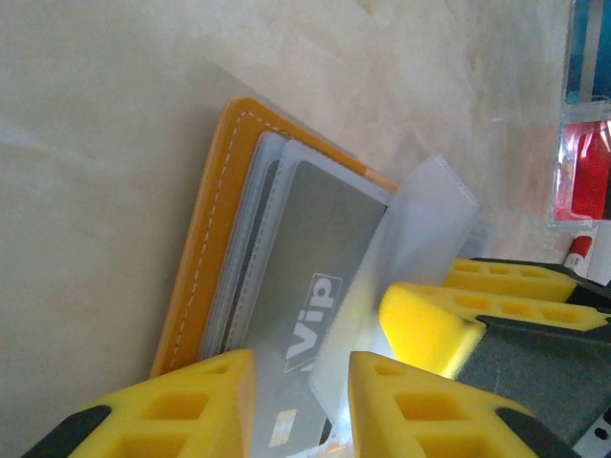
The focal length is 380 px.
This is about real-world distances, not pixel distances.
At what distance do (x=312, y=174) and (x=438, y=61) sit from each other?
0.097m

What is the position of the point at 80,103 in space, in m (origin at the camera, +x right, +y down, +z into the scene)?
(-0.041, -0.024, 0.069)

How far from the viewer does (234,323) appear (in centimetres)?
9.1

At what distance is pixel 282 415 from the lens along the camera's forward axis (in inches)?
4.34

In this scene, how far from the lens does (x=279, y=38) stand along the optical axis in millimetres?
98

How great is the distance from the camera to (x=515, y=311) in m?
0.114

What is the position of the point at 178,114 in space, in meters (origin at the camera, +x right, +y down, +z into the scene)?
(-0.027, -0.026, 0.082)

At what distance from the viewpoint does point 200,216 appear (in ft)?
0.268

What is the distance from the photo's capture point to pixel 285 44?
0.100 meters

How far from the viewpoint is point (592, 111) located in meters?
0.295

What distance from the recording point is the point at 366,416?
73mm

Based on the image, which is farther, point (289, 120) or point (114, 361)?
point (289, 120)

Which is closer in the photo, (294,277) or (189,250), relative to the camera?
(189,250)

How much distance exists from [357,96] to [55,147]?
0.090 meters

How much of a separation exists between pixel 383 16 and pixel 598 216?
309 millimetres

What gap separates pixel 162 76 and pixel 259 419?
0.296 ft

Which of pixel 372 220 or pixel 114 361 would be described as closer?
pixel 114 361

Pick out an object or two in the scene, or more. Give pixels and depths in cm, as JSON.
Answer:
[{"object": "grey card", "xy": [304, 286], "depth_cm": 10.7}, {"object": "card holder", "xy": [205, 219], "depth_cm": 8.3}]
